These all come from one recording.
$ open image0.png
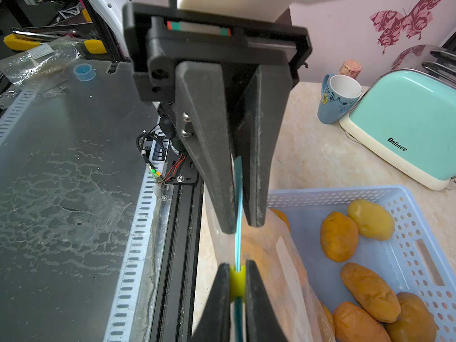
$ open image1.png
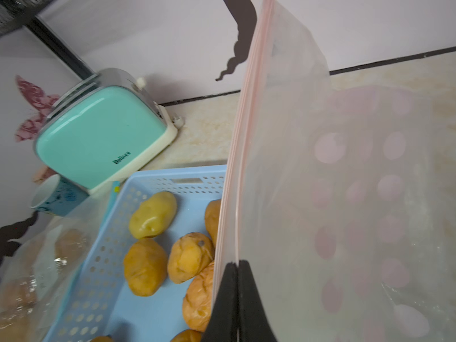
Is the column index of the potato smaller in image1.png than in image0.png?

yes

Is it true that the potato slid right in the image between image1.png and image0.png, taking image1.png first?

yes

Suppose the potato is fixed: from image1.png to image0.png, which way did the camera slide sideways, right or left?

left

